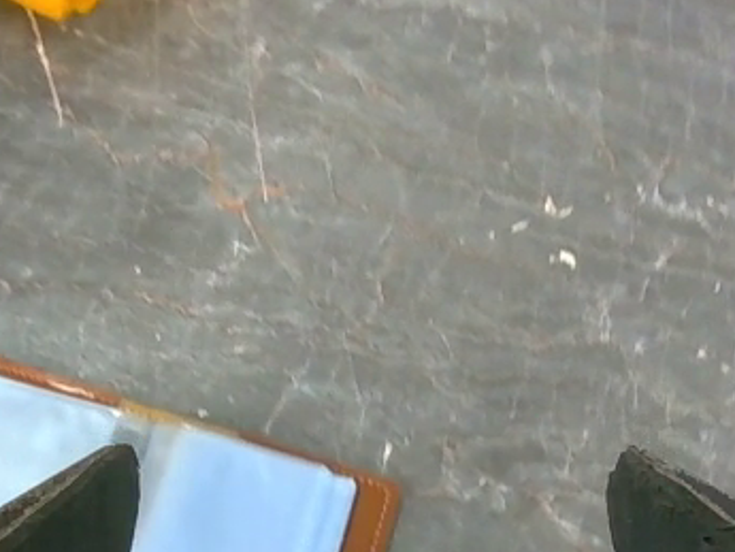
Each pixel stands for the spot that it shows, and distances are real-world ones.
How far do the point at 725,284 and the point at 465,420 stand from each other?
0.13 m

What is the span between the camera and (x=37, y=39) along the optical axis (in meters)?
0.37

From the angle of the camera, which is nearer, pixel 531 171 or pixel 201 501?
pixel 201 501

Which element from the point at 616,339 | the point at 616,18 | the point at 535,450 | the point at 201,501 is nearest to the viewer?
the point at 201,501

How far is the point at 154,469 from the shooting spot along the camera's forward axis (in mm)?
266

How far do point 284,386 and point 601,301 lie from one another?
129mm

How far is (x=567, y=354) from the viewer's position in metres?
0.31

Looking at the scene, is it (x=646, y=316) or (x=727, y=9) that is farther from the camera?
(x=727, y=9)

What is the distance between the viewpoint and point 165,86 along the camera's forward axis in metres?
0.36

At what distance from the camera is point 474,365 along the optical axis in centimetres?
30.8

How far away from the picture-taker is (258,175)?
34.2 cm

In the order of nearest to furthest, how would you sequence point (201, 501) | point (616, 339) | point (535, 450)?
point (201, 501) → point (535, 450) → point (616, 339)

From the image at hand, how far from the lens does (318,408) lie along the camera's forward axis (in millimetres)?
294

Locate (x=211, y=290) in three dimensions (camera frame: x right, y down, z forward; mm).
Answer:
(-58, 6, 313)

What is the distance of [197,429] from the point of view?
0.898ft

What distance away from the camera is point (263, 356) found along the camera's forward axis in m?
0.30

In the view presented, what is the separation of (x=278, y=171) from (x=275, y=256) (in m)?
0.04

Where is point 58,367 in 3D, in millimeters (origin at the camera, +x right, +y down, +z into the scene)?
(-108, 32, 292)

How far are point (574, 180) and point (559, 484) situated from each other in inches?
5.31

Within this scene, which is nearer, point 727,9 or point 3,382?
point 3,382

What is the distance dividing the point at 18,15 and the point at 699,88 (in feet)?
1.00

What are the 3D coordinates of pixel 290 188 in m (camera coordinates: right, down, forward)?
(-0.031, -0.034, 0.341)

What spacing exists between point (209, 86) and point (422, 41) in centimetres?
9.9
